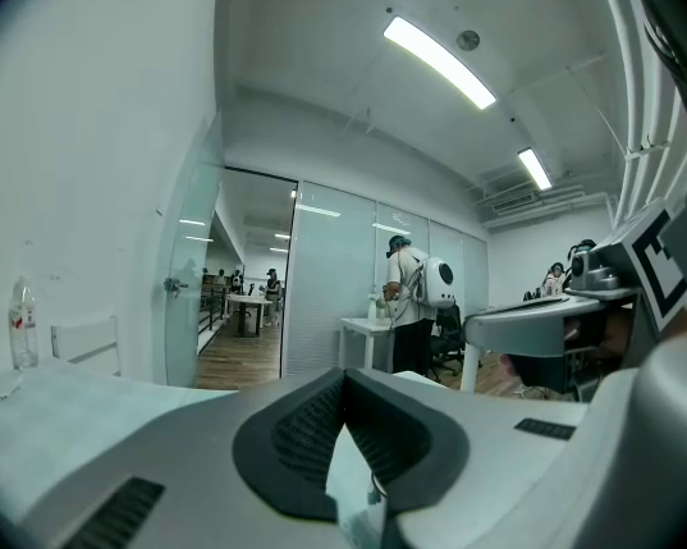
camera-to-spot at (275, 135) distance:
1.94 meters
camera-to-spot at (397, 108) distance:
1.88 meters
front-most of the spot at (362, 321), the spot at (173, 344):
the spot at (173, 344)
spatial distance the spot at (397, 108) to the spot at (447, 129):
0.79 meters
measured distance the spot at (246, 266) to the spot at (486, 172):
4.91 meters
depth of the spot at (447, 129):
2.09 meters
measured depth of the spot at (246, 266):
3.61 meters
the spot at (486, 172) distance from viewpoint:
2.77 meters
